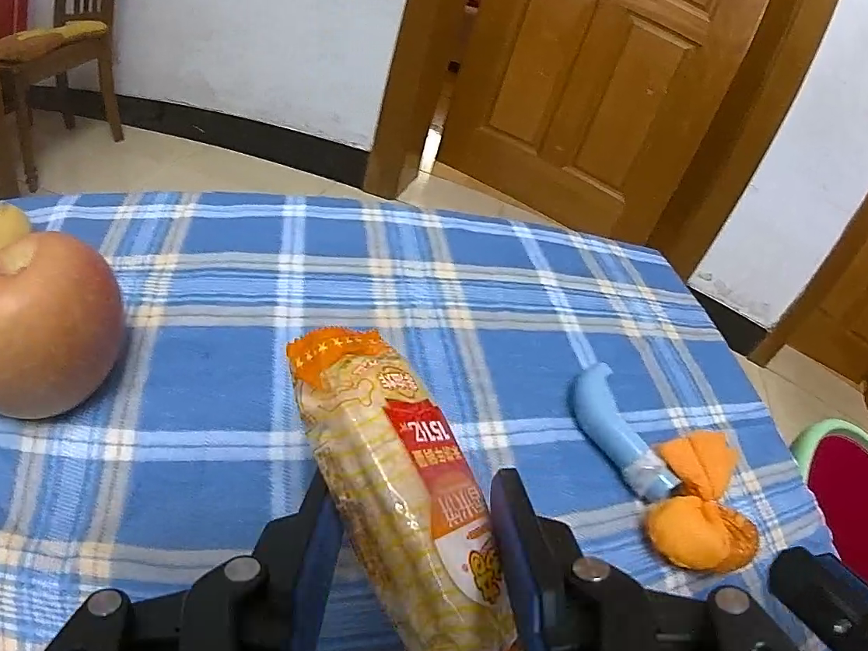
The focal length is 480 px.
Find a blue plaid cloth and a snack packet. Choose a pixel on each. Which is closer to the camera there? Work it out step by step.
Blue plaid cloth: pixel (496, 310), depth ≈ 24.9 cm
Snack packet: pixel (410, 500), depth ≈ 9.6 cm
Comparison: 9.6 < 24.9
Closer to the camera: snack packet
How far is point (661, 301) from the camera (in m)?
0.31
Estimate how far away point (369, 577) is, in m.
0.10
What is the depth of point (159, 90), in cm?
126.4
